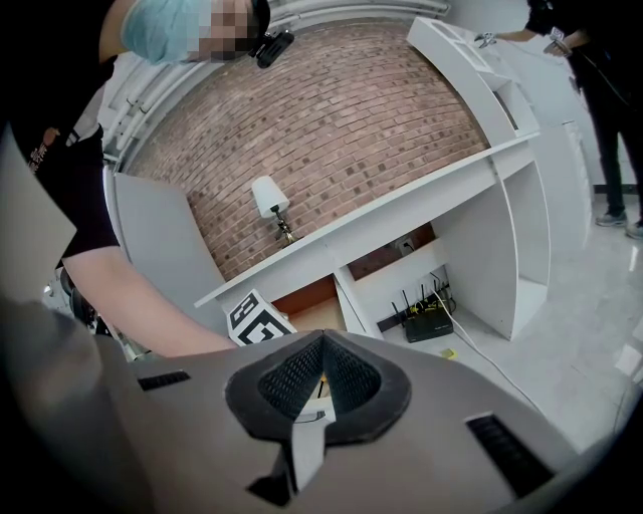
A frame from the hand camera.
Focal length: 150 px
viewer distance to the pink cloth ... Not found.
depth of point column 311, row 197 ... 83.5 cm.
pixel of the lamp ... column 268, row 199
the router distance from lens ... 68.6 cm.
